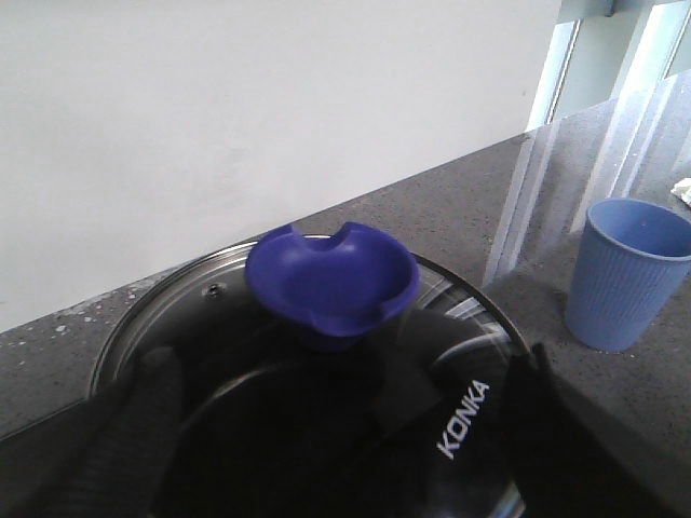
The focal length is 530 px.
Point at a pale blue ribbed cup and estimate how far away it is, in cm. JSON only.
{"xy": [634, 254], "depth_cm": 36.7}
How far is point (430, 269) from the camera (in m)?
0.266
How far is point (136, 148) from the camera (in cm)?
40.6
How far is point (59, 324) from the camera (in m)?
0.413
